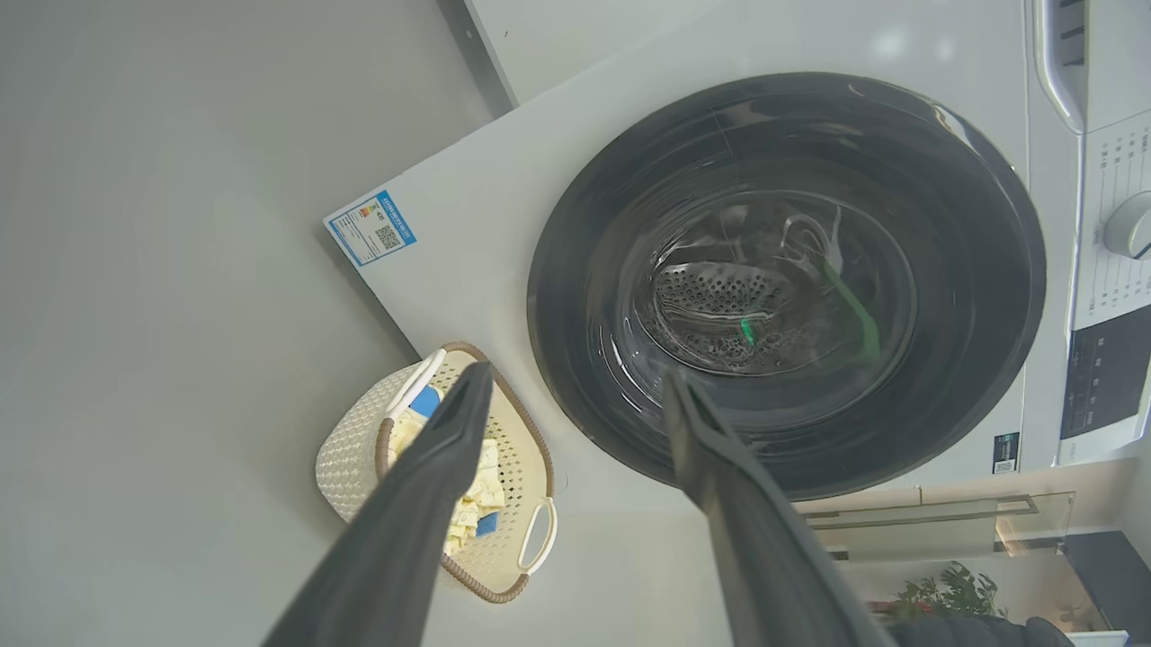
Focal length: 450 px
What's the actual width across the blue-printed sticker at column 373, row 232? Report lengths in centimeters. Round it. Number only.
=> 6
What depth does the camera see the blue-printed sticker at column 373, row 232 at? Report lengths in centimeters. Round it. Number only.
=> 52
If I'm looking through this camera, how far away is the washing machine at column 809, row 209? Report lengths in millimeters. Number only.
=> 411
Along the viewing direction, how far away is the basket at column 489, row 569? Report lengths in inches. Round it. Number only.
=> 21
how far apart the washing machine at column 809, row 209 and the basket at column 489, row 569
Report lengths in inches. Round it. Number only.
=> 21
